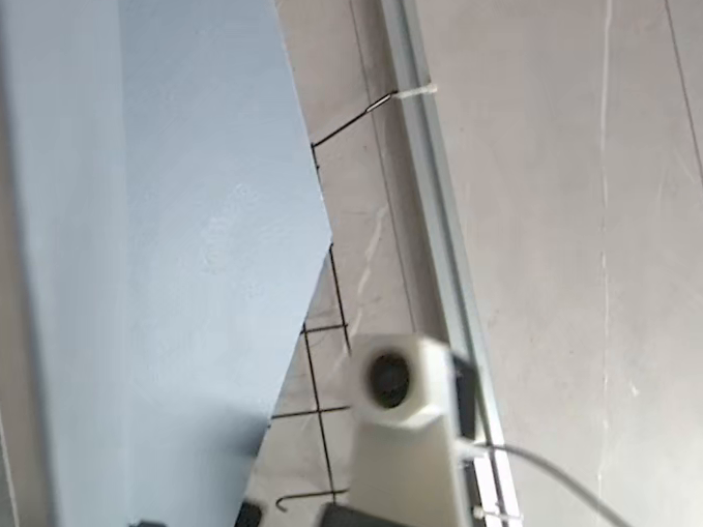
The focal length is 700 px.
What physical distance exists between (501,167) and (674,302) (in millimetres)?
175

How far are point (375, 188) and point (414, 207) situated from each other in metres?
0.040

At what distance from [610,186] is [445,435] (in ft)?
1.637

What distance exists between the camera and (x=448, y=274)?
71.1 centimetres

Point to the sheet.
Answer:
(57, 145)

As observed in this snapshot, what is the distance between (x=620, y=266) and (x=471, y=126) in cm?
17.0

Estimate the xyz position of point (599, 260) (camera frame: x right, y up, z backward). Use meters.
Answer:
(0.206, 0.008, -0.731)

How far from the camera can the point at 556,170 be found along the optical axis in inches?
28.41

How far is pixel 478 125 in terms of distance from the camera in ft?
2.353

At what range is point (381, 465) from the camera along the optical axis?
277 millimetres

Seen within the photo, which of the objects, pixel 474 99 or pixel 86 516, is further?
pixel 474 99

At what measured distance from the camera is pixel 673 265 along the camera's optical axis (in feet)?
2.394

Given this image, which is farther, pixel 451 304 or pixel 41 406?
pixel 451 304

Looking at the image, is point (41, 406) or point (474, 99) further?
point (474, 99)

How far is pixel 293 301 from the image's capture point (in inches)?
8.29

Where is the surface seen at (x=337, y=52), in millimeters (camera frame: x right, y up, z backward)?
(-17, 199, -711)

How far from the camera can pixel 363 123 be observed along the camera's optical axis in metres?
0.719

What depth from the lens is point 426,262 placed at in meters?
0.733
